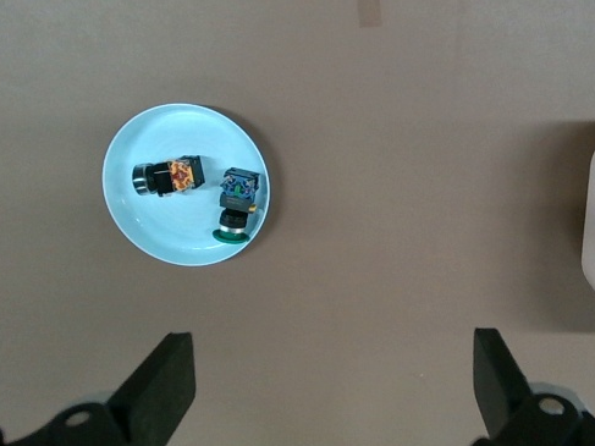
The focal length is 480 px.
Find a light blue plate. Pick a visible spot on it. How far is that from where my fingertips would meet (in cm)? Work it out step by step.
Where the fingertips would meet: at (337, 339), depth ~ 16.4 cm
Light blue plate: at (171, 227), depth ~ 54.5 cm
Ahead = object depth - fingertip depth = 54.5 - 16.4 = 38.1 cm
Right of the fingertips ~ -21.5 cm
Down from the fingertips ~ 1.6 cm
Distance = sqrt(ahead**2 + right**2 + down**2) = sqrt(38.1**2 + (-21.5)**2 + 1.6**2) = 43.8 cm
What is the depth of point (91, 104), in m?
0.52
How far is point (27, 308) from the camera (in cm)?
57.3
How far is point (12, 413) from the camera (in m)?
0.60
